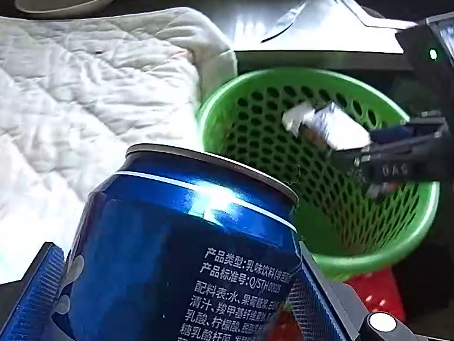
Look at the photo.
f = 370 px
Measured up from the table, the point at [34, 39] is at 0 millimetres.
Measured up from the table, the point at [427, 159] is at 71 millimetres.
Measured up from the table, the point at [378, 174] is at 40 millimetres.
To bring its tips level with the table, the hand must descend 104 millimetres.
